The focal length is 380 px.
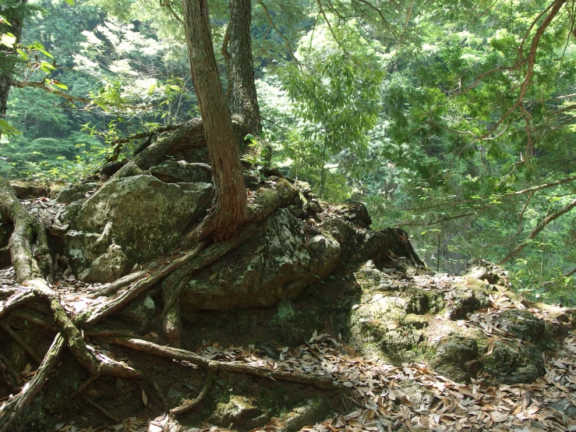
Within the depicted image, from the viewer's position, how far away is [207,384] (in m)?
2.97

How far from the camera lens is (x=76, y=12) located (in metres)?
22.2

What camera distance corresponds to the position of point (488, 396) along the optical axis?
3279mm

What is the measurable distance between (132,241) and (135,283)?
21.8 inches

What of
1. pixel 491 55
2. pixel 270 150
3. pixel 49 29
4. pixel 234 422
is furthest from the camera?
pixel 49 29

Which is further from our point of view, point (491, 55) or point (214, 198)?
point (491, 55)

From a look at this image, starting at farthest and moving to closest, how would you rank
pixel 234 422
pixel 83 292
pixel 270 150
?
1. pixel 270 150
2. pixel 83 292
3. pixel 234 422

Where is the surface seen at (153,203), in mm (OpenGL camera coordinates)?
(-1386, 125, -3947)

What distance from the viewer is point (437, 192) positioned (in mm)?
7371

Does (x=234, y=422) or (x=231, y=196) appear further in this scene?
(x=231, y=196)

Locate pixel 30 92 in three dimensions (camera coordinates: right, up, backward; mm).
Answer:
(-12779, 6138, -18969)

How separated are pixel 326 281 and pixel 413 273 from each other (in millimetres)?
1194

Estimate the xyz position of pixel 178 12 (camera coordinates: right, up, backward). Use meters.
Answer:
(-2.67, 4.99, -9.34)

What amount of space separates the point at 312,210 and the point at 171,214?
184 cm

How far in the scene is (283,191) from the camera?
15.0 ft

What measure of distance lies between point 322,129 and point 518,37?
4.84 m

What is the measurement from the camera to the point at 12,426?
94.9 inches

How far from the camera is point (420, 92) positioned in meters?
6.68

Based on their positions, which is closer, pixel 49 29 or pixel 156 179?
pixel 156 179

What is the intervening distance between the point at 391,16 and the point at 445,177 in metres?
4.58

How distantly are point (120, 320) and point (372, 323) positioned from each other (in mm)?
2389

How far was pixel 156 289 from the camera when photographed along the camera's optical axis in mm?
3467

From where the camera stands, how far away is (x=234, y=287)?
3674 mm
